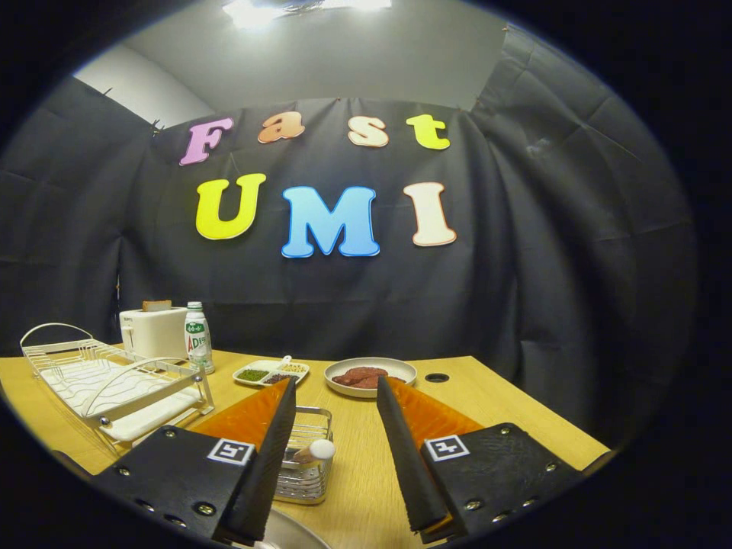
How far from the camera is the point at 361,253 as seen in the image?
2.670 ft

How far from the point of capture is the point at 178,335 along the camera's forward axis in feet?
1.567

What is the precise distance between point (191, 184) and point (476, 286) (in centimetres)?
118.0

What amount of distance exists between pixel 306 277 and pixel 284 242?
156 mm

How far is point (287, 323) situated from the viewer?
0.772 metres

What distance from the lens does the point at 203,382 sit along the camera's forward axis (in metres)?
0.289

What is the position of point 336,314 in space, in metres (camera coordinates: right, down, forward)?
(-0.093, 0.148, 0.791)

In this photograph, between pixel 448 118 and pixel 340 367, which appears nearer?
pixel 340 367

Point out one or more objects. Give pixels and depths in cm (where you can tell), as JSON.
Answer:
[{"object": "dish rack", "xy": [113, 381]}, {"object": "wire basket", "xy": [304, 457]}, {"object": "toaster", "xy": [155, 332], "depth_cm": 39.4}, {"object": "bottle", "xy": [197, 336], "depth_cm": 44.0}, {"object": "divided tray", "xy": [271, 372], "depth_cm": 47.9}, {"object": "plate", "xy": [288, 533]}]

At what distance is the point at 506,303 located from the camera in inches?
30.84

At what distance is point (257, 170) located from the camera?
0.814 metres

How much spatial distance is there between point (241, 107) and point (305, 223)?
850 mm

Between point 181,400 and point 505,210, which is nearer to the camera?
point 181,400

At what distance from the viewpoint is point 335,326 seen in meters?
0.787

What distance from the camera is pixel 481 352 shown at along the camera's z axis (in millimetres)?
776

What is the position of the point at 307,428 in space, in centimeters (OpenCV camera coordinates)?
(-7.6, 25.2, 28.4)

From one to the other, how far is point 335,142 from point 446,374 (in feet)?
3.169

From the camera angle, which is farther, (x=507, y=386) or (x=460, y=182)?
(x=460, y=182)
